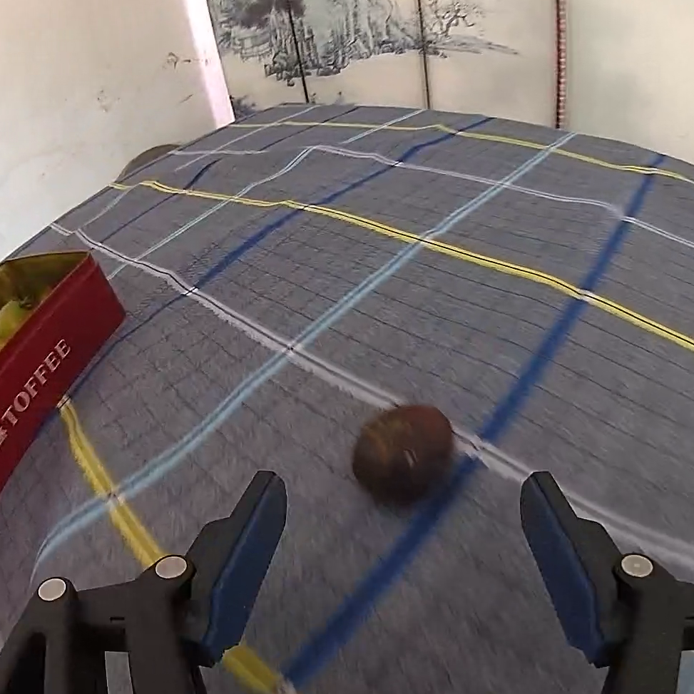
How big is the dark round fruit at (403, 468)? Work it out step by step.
Physical size ≈ 3.2 cm
Edges: (403, 406), (403, 503)
Size in pixels = 503 - 406 = 97 px
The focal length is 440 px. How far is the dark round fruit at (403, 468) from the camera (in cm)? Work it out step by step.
Distance from the camera = focal length · physical size / size in pixels = 440 · 3.2 / 97 = 14.5 cm
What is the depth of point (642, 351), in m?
0.184
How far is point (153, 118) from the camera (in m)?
1.354
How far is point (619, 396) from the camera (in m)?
0.168
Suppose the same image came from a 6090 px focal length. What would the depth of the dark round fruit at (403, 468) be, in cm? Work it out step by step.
Distance from the camera = focal length · physical size / size in pixels = 6090 · 3.2 / 97 = 200.9 cm
